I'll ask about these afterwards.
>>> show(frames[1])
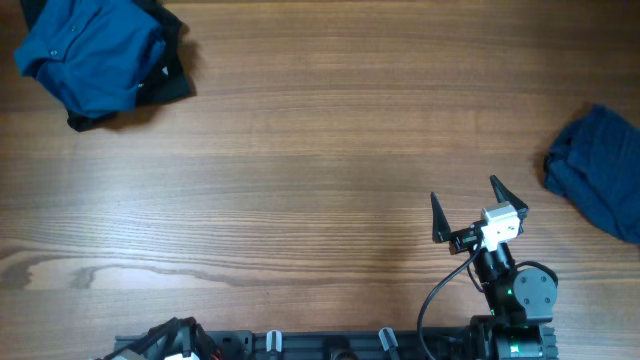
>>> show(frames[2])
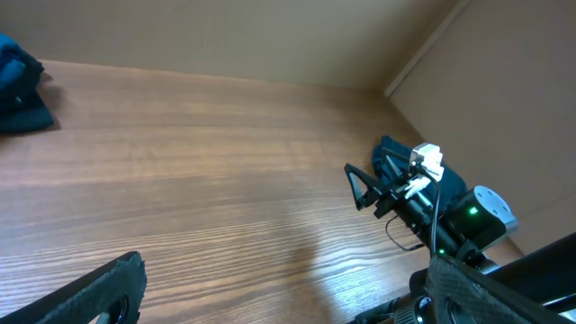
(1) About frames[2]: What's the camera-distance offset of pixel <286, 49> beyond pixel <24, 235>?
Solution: 46.3 centimeters
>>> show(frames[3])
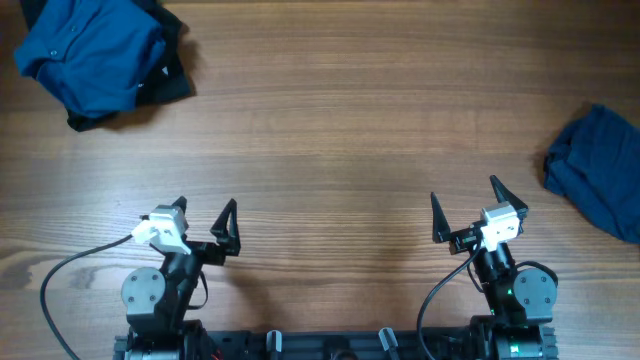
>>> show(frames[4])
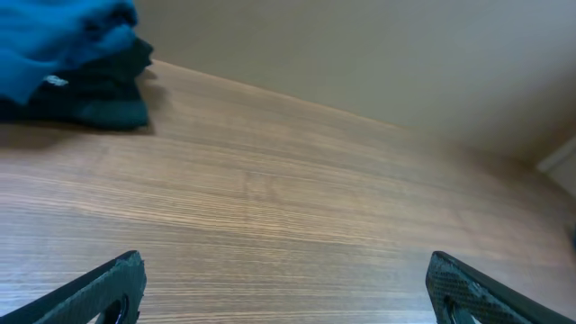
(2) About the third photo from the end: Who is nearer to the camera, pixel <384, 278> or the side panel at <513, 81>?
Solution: pixel <384, 278>
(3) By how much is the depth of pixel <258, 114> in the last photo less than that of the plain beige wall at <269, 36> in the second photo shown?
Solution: 31.8 centimeters
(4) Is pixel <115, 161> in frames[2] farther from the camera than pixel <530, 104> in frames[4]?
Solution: no
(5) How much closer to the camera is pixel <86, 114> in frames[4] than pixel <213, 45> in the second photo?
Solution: 47.1 centimeters
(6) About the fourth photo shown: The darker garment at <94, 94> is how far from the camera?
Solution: 34.3 centimeters
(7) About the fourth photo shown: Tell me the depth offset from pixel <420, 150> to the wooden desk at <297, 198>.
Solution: -27.9 centimeters
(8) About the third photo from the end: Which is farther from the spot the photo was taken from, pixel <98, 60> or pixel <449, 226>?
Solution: pixel <98, 60>
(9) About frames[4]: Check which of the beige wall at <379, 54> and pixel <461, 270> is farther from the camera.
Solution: the beige wall at <379, 54>
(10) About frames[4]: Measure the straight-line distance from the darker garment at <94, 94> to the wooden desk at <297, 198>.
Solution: 27.5 centimeters
